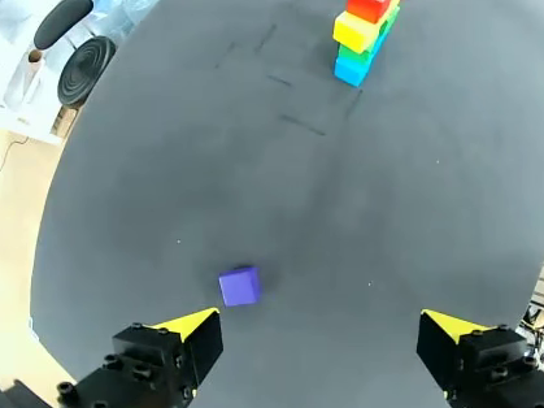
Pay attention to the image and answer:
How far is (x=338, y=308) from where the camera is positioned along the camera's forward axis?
0.258 metres

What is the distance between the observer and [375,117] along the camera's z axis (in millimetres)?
265

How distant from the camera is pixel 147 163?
294 mm

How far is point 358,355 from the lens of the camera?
0.825 ft

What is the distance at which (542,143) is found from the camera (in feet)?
0.757

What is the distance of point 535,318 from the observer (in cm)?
62.2

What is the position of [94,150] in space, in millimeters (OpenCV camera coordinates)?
(-243, -72, 307)

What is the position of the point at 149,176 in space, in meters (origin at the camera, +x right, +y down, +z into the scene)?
(-0.142, -0.032, 0.292)

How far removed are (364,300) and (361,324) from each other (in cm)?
2.6

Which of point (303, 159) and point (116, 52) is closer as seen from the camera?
point (303, 159)

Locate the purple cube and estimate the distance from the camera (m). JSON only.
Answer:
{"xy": [239, 283], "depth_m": 0.243}

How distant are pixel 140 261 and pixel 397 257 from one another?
284mm

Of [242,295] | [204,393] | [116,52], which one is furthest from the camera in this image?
[116,52]

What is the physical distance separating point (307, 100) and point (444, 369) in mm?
268

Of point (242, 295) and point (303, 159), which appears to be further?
point (303, 159)

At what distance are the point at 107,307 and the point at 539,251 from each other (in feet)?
1.876

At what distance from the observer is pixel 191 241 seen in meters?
0.281

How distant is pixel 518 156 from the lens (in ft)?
0.778
